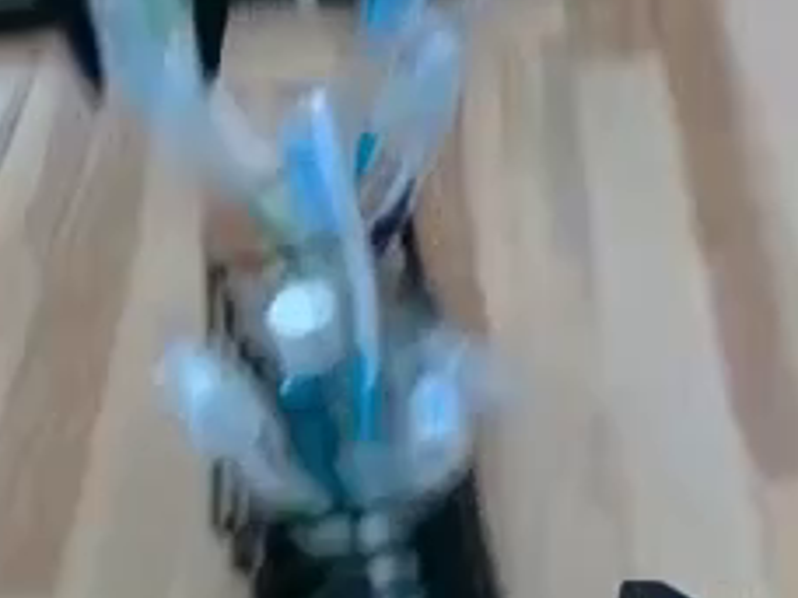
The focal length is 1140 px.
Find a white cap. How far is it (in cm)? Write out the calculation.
Location: (306, 309)
Edges: (298, 280), (307, 374)
Apparent span = sqrt((307 - 298)**2 + (374 - 280)**2) = 94 px
True span ~ 2.6 cm
Distance = focal length * true span / apparent span = 1140 * 2.6 / 94 = 31.5 cm
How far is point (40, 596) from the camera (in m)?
0.44
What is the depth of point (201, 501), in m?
0.46
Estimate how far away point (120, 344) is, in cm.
51.7
